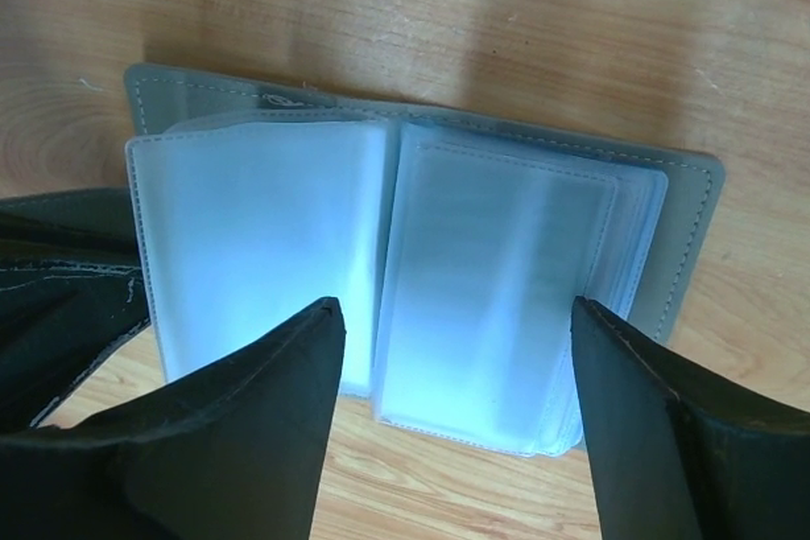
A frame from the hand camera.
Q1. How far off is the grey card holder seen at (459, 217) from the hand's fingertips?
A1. 27 mm

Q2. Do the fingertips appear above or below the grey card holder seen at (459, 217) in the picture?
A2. below

